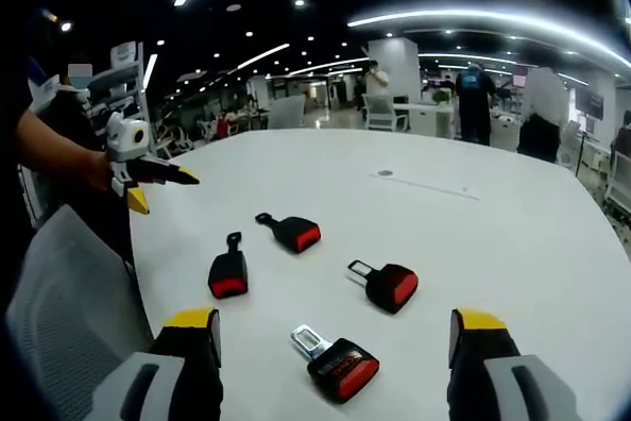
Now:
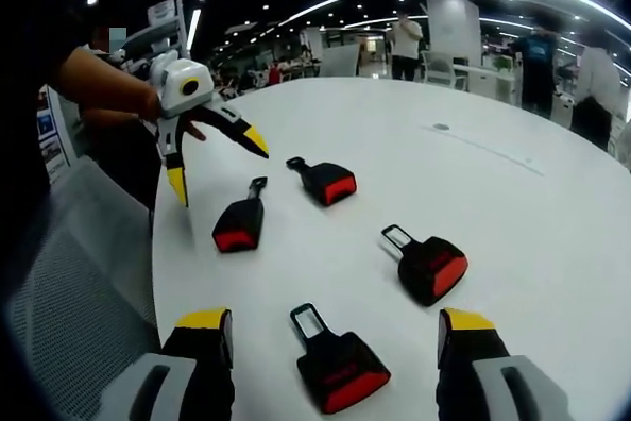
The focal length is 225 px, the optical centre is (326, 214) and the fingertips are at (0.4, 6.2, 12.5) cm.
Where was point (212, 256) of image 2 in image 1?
[210, 302]
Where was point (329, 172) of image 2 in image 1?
[297, 225]
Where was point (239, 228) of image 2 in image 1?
[230, 276]
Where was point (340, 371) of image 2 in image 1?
[342, 363]
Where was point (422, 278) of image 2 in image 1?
[385, 294]
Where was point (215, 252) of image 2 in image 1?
[211, 298]
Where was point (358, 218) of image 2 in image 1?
[326, 259]
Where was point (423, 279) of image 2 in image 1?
[386, 295]
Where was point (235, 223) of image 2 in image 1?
[225, 273]
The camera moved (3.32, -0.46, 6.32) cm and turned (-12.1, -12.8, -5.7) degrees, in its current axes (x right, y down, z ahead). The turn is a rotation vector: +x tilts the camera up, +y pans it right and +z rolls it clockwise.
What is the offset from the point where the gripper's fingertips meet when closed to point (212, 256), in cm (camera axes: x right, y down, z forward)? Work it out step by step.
Same point in image 1: (210, 302)
Lens distortion: too large to triangulate
Depth: about 25.3 cm
Right of the camera: about -14.3 cm
Down from the camera: about 5.3 cm
Offset = (right, down, depth) - fingertips = (-14.3, 5.3, 25.3) - (0.4, 6.2, 12.5) = (-14.7, -0.9, 12.8) cm
Between the fingers? no
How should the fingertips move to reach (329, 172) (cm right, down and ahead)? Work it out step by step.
Same point in image 1: (297, 225)
Lens distortion: small
Corrected for the turn = (297, 225) rotated by (12.1, 12.8, 5.7) degrees = (349, 177)
Parallax in x = 349 - 329 = 20 px
Pixels from centre = 349 - 326 = 23 px
Depth = (focal length * move right - pixels from centre * move ahead) / parallax = (225 * 3.32 - 23 * 6.32) / 20 = (747 - 145.36) / 20 = 601.64 / 20 = 30.1 cm
Right of the camera = (x - centre x) * depth / focal length = (329 - 326) * 30.1 / 225 = 0.4 cm
Down from the camera = (y - centre y) * depth / focal length = (172 - 214) * 30.1 / 225 = -5.6 cm
Offset = (right, down, depth) - fingertips = (0.4, -5.6, 30.1) - (0.4, 6.2, 12.5) = (0.0, -11.8, 17.6) cm
Between the fingers? no
